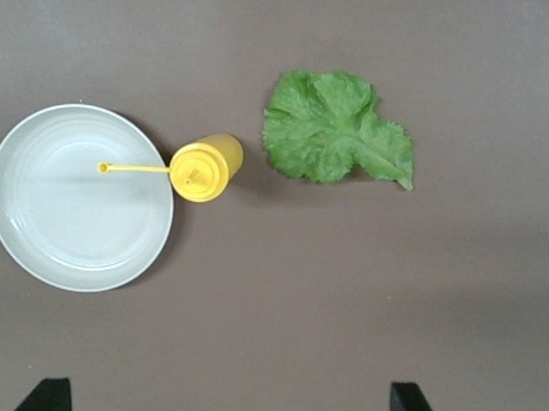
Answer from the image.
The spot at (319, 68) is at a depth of 55.0 centimetres.
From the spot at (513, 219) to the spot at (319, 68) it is 25.6 centimetres.
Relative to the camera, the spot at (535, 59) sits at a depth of 53.7 centimetres.
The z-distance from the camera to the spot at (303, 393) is 61.5 centimetres.
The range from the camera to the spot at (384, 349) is 60.1 centimetres.
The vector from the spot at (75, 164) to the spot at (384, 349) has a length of 39.0 centimetres.
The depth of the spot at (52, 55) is 56.0 centimetres.
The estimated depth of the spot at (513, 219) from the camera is 56.8 centimetres.
